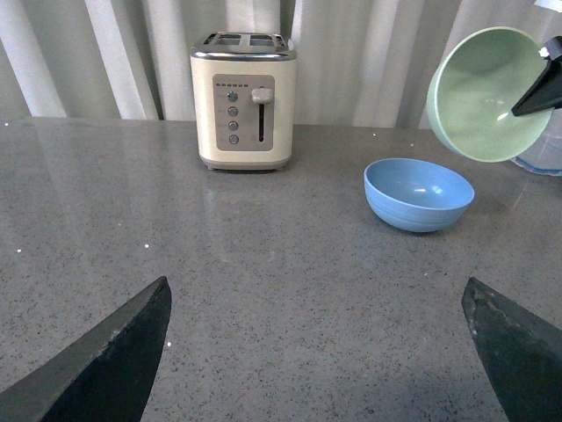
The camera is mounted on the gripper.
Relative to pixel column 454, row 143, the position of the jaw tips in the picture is lower.
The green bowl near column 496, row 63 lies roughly 44 centimetres from the fingertips.
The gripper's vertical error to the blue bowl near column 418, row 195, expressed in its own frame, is 15 centimetres down.
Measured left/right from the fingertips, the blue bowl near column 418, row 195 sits 18 centimetres right.
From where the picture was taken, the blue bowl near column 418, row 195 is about 49 centimetres away.
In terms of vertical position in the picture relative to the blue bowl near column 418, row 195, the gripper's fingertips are further down.
